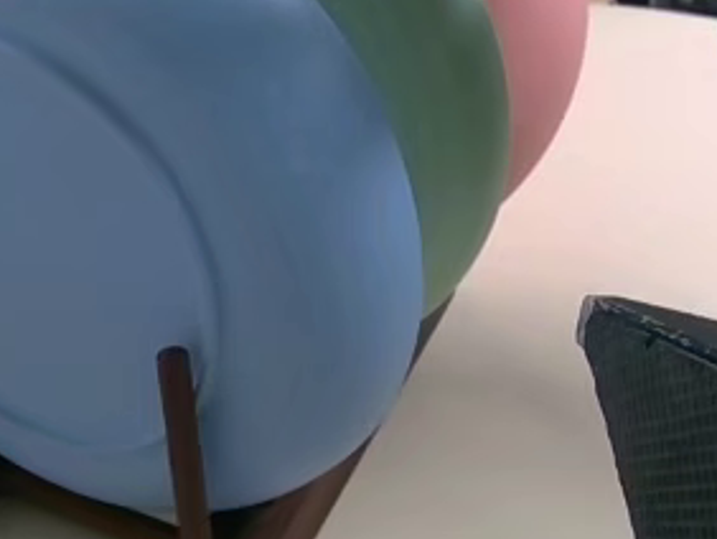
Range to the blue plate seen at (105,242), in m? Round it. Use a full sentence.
Relative to the camera, the blue plate seen at (105,242) sits at a depth of 0.21 metres.
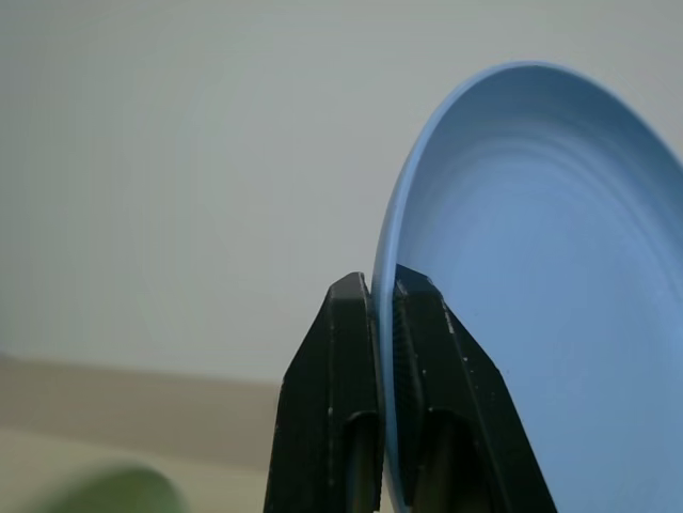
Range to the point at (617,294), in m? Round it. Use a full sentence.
Relative to the camera, the point at (617,294) sits at a depth of 0.16 metres.
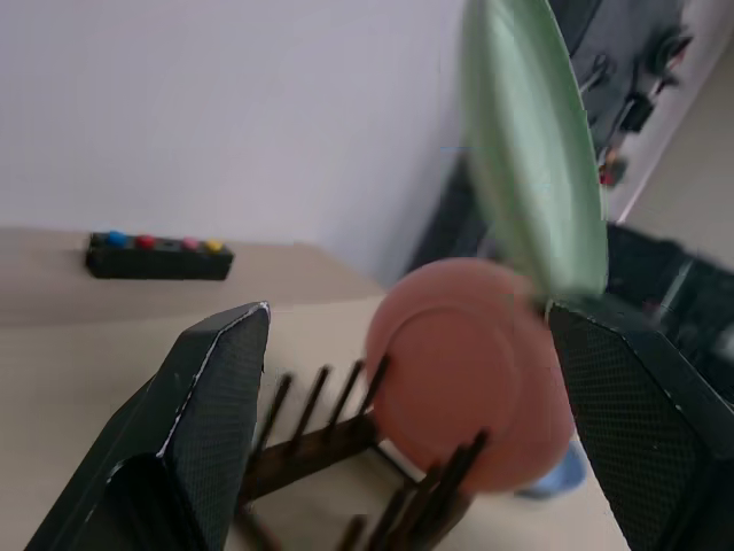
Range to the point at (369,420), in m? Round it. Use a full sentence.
Relative to the camera, the point at (369,420) sits at a depth of 0.39 metres.
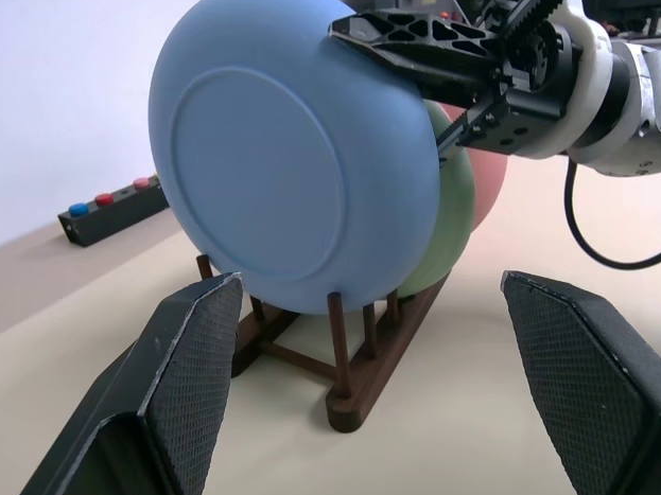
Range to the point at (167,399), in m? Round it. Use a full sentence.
Relative to the camera, the point at (167,399) sits at a depth of 0.06 metres.
